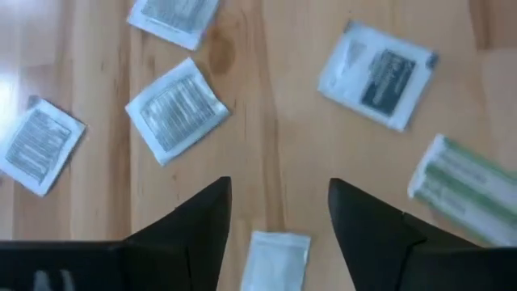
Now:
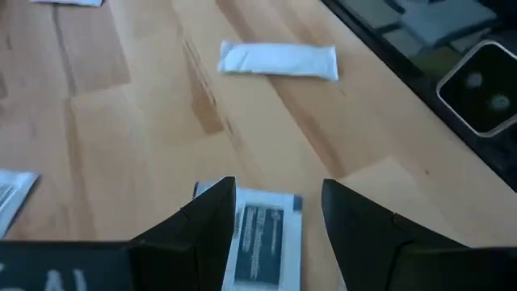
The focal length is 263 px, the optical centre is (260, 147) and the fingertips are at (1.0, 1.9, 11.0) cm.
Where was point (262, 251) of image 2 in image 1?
[387, 89]
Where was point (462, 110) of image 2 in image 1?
out of view
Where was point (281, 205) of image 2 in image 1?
[415, 59]
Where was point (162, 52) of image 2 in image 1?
out of view
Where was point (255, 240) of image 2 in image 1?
[384, 79]
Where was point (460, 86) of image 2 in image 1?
out of view
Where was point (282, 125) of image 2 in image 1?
out of view
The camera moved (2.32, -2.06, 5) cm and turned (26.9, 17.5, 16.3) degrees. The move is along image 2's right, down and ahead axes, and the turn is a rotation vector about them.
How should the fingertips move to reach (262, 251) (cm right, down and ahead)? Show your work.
In image 1: (387, 89)
Lens distortion: small
Corrected for the turn = (387, 89) rotated by (-26.9, -17.5, -16.3) degrees = (295, 194)
Shift in y = 194 − 251 = -57 px
Pixels from centre = 194 − 147 = 47 px
Depth = (focal length × move down − pixels from centre × move ahead) / shift = (263 × (-2.06) − 47 × 5) / (-57) = (-541.78 − 235) / (-57) = -776.78 / (-57) = 13.6 cm
Right of the camera = (x − centre x) × depth / focal length = (262 − 260) × 13.6 / 263 = 0.1 cm
Down from the camera = (y − centre y) × depth / focal length = (251 − 147) × 13.6 / 263 = 5.4 cm
From the fingertips = (right, down, depth) − fingertips = (0.1, 5.4, 13.6) − (1.0, 1.9, 11.0) = (-0.9, 3.5, 2.6) cm
Between the fingers? no
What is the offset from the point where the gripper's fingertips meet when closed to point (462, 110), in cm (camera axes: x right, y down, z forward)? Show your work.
In image 1: out of view, so can't triangulate
Depth by eye ≈ 16.4 cm
Right of the camera ≈ 12.8 cm
Down from the camera ≈ -2.4 cm
From the fingertips = (right, down, depth) − fingertips = (12.8, -2.4, 16.4) − (1.0, 1.9, 11.0) = (11.8, -4.3, 5.4) cm
Between the fingers? no
